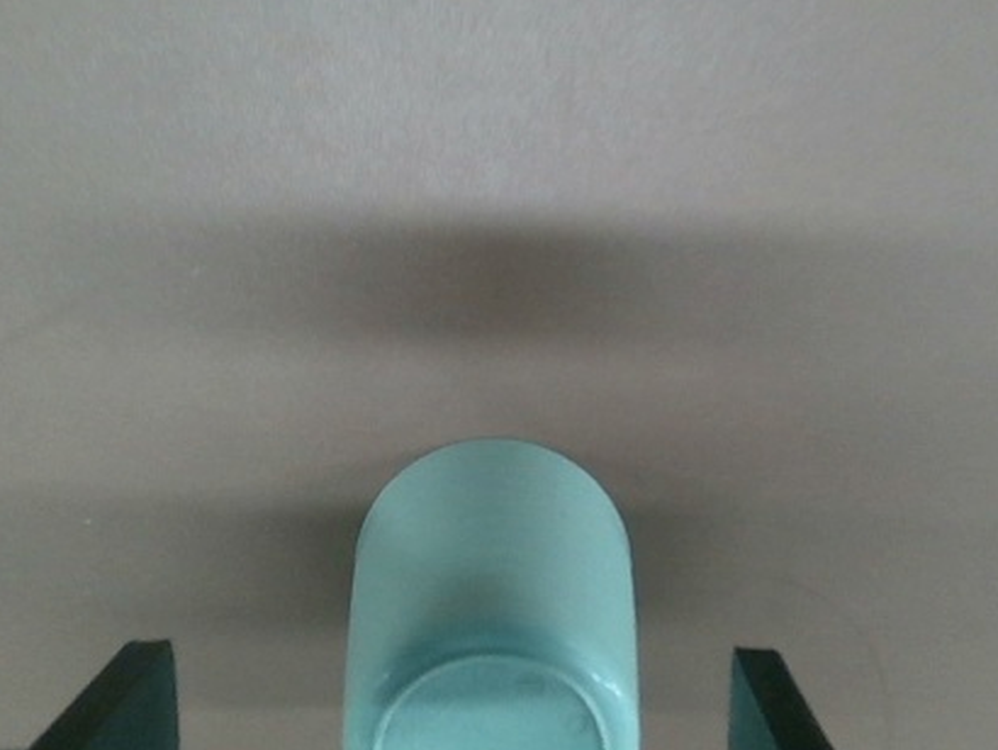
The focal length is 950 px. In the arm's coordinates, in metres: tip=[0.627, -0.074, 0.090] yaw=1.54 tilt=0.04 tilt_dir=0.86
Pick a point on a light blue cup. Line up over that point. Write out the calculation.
Light blue cup: pixel (495, 622)
Where the gripper would land: (463, 660)
Error right in the image ≈ 0.006 m
Error up in the image ≈ 0.004 m
Image right, in the arm's axes = (cos(yaw), sin(yaw)) = (cos(1.54), sin(1.54)) = (0.031, 1.000)
Image up, in the arm's axes = (-sin(yaw), cos(yaw)) = (-1.000, 0.031)
Move = error right × image right + error up × image up = 0.006 × (0.031, 1.000) + 0.004 × (-1.000, 0.031) = (-0.004, 0.006) m
New position = tip + move = (0.627, -0.074) + (-0.004, 0.006) = (0.623, -0.068) m
Distance to move = √((-0.004)² + 0.006²) = 0.007 m
Already lined up (within 0.02 m)? 0.007 < 0.02, so yes
